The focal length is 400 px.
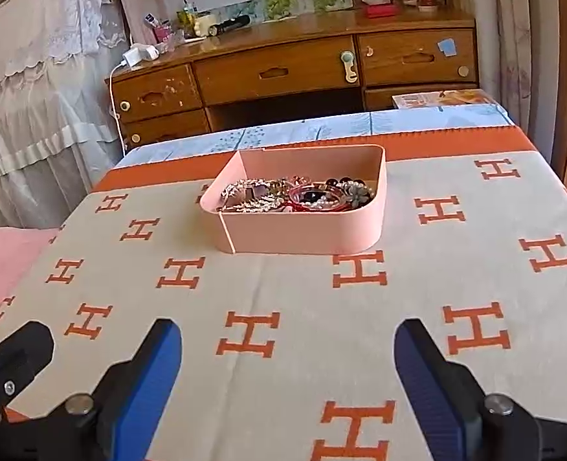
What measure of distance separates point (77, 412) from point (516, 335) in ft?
0.897

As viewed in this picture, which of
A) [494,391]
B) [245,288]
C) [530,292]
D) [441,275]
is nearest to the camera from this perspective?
[494,391]

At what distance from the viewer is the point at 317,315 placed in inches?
11.98

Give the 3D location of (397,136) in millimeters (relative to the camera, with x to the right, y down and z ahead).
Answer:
(156, -129, 519)

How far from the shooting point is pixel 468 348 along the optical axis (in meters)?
0.245

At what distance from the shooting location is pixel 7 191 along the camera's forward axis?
1.422 meters

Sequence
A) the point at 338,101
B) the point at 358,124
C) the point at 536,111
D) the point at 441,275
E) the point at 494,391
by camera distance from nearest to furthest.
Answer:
the point at 494,391 < the point at 441,275 < the point at 358,124 < the point at 536,111 < the point at 338,101

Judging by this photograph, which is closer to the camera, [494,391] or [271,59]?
[494,391]

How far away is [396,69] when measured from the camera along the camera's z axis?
0.999 m

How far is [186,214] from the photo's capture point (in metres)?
0.471

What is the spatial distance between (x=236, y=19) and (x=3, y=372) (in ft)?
5.166

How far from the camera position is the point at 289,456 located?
0.216m

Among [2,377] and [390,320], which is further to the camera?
[390,320]

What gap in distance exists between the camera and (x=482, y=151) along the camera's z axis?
443 mm

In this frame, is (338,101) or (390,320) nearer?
(390,320)

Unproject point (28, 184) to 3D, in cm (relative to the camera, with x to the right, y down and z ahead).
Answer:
(-107.4, -18.5, 140.8)

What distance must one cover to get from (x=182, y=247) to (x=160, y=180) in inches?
7.64

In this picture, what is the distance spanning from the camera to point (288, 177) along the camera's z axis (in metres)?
0.467

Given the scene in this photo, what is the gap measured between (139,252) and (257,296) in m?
0.173

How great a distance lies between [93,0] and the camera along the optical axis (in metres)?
1.152

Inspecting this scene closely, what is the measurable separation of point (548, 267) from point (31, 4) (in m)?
1.789

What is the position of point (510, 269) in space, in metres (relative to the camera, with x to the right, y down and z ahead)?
(0.189, 0.034, 0.291)

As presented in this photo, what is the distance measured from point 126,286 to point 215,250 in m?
0.102
